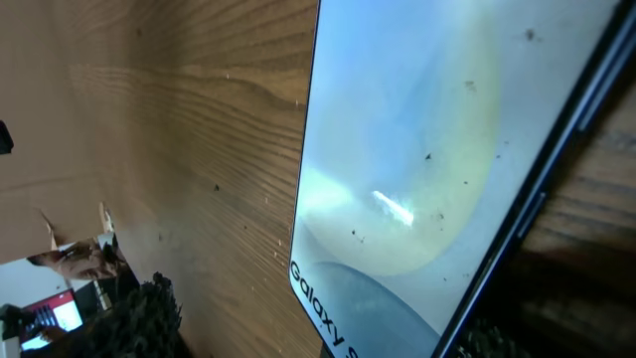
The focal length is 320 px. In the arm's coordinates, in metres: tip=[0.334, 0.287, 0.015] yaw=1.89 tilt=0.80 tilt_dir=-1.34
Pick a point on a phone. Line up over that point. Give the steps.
Phone: pixel (458, 85)
Going straight down, the gripper lands at: (354, 269)
Gap right in the image ≈ 0.024 m
Gap up in the image ≈ 0.060 m
Image right, in the arm's axes = (cos(yaw), sin(yaw)) = (cos(1.89), sin(1.89)) = (-0.314, 0.949)
Image up, in the arm's axes = (-sin(yaw), cos(yaw)) = (-0.949, -0.314)
Move = gap right * image right + gap up * image up = 0.024 * (-0.314, 0.949) + 0.060 * (-0.949, -0.314) = (-0.064, 0.004) m
New position = tip + move = (0.334, 0.287) + (-0.064, 0.004) = (0.270, 0.291) m
Length of the move = sqrt((-0.064)^2 + 0.004^2) = 0.064 m
Lined up already (within 0.02 m)? 0.064 >= 0.02, so no
